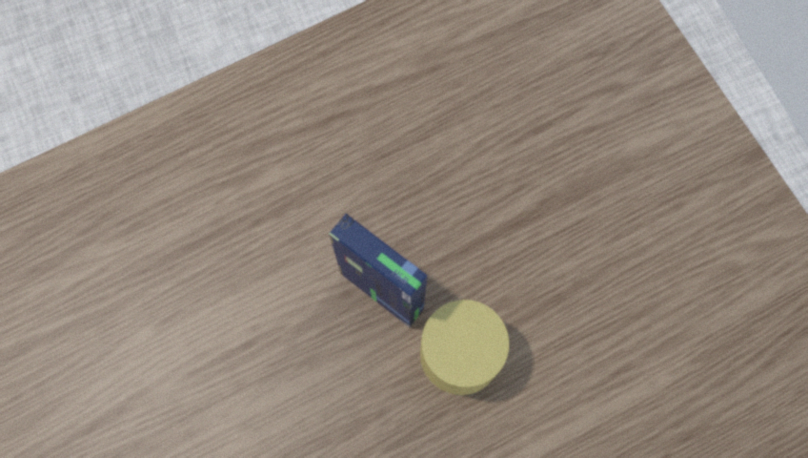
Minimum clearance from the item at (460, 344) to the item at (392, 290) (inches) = 0.3
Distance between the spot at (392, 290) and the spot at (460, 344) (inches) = 1.6
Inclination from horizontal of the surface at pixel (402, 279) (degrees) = 0
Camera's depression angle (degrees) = 74
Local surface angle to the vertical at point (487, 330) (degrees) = 90
